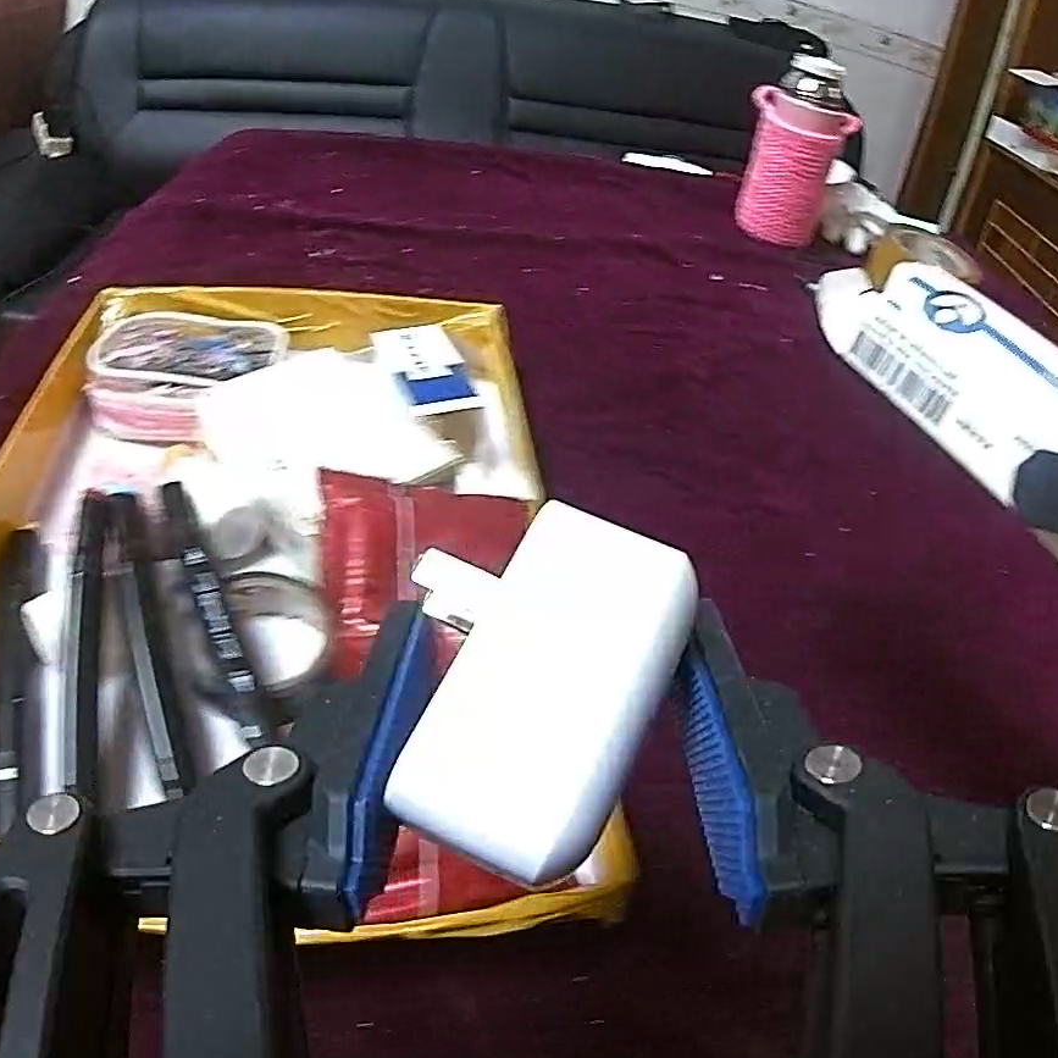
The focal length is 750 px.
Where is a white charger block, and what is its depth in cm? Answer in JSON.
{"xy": [510, 769], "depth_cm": 8.1}
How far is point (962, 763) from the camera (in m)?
0.26
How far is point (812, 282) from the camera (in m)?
0.62
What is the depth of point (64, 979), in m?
0.04
